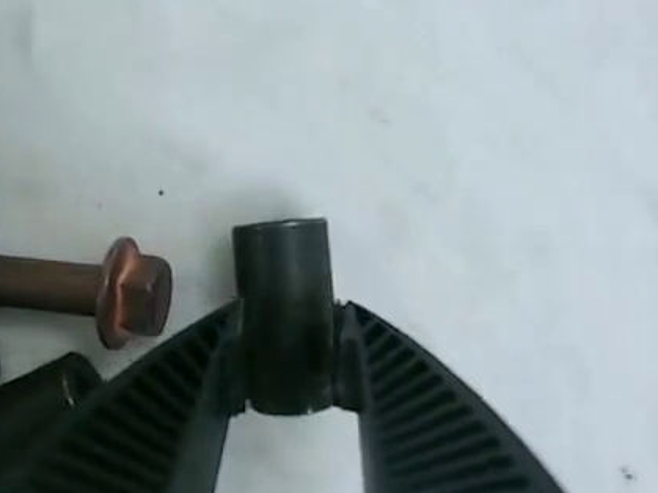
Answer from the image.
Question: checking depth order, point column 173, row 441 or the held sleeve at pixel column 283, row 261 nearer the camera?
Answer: Point column 173, row 441.

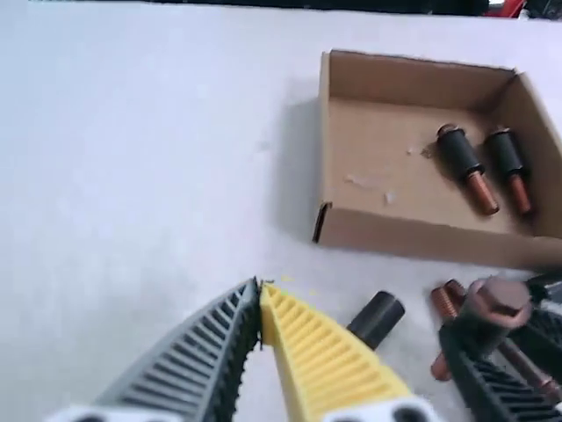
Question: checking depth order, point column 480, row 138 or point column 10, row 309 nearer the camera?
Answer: Point column 10, row 309.

